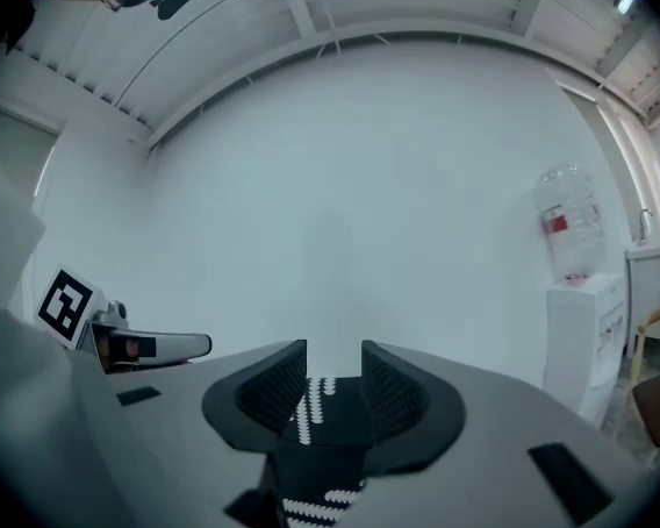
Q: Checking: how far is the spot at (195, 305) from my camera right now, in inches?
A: About 35.5 in.
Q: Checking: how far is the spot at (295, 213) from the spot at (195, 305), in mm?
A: About 815 mm.
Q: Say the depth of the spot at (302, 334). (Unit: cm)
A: About 71.8 cm.
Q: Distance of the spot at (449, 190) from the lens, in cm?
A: About 59.7 cm.
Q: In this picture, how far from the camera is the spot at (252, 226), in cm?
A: About 81.6 cm.
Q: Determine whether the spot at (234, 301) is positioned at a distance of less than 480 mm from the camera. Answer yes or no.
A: No.
